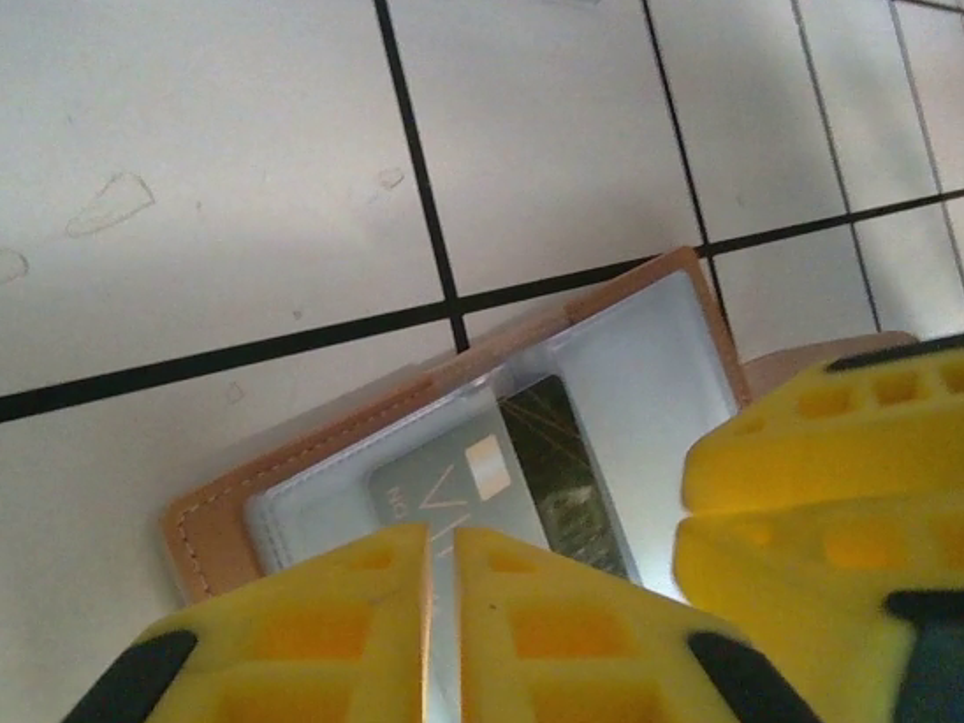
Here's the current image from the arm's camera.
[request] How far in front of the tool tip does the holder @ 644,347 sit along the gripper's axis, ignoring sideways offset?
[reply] That'd be 8.4 cm.
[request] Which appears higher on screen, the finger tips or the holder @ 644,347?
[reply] The holder @ 644,347 is higher in the image.
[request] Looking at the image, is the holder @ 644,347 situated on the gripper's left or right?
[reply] Going by the photo, right.
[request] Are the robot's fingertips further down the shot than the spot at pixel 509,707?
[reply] No.
